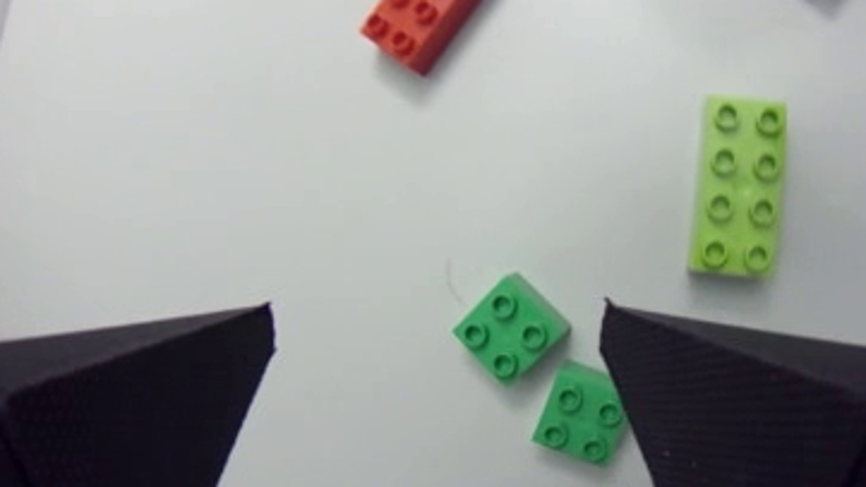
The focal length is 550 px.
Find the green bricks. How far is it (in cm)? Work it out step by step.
Location: (512, 320)
Edge pixels: (479, 362), (544, 297)
Span in the image = √((544 − 479)² + (362 − 297)²) = 92 px
Real span ≈ 3.5 cm
Distance from the camera = focal length × real span / span in the image = 550 × 3.5 / 92 = 20.9 cm
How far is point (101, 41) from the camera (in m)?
0.353
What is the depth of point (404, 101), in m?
0.244
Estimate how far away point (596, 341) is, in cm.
20.2
